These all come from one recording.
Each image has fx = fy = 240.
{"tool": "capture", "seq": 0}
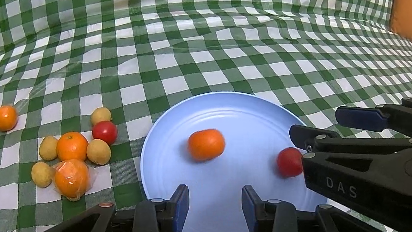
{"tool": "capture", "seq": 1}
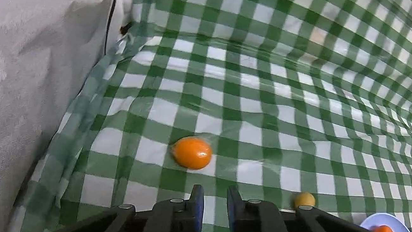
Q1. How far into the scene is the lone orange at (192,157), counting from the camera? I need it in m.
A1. about 0.245 metres

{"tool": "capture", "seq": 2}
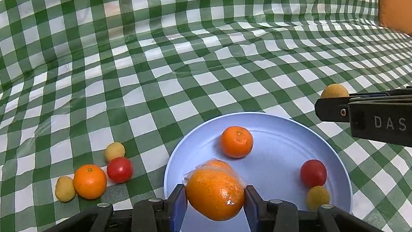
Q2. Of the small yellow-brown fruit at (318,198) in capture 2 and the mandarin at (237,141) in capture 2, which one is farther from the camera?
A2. the mandarin

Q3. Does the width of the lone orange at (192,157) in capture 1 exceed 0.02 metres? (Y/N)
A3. Y

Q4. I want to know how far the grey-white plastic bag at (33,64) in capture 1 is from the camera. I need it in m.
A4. about 0.151 metres

